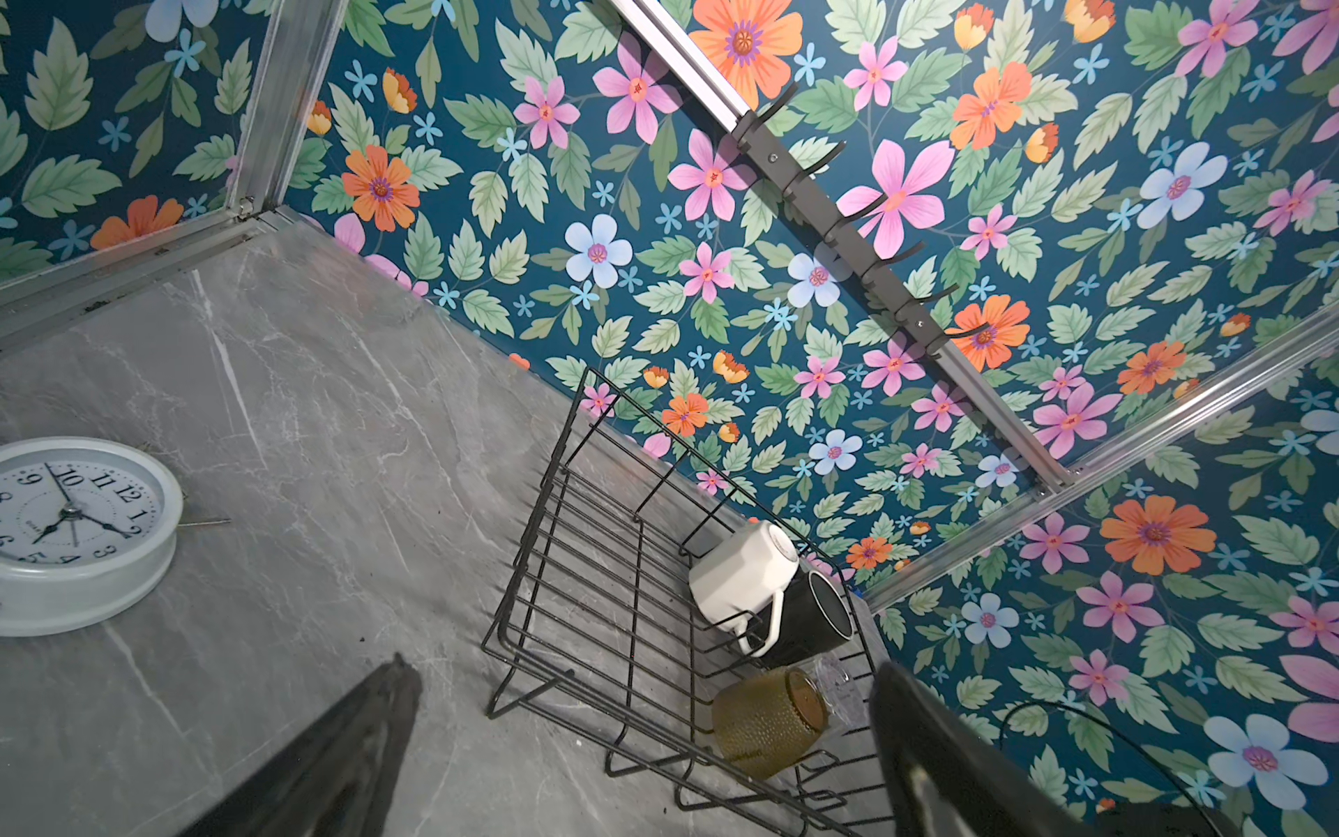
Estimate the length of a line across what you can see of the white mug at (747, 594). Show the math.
True size ~ 11.8 cm
Edges: (711, 621), (798, 556)
Size in the image = sqrt((798 - 711)**2 + (621 - 556)**2) = 109 px
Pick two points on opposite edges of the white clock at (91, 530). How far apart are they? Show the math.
True size ~ 9.0 cm
Edges: (91, 439), (91, 623)
Size in the image = 623 - 439 = 184 px
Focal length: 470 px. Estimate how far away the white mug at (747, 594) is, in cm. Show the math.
Depth = focal length * true size / size in the image = 470 * 11.8 / 109 = 50.9 cm
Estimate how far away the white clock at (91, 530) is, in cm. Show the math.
Depth = focal length * true size / size in the image = 470 * 9.0 / 184 = 23.0 cm
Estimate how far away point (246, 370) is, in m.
0.39
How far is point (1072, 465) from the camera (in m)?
0.81
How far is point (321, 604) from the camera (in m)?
0.32
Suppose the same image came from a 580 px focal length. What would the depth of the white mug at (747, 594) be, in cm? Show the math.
Depth = focal length * true size / size in the image = 580 * 11.8 / 109 = 62.8 cm
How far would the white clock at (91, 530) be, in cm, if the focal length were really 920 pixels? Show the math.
Depth = focal length * true size / size in the image = 920 * 9.0 / 184 = 45.0 cm
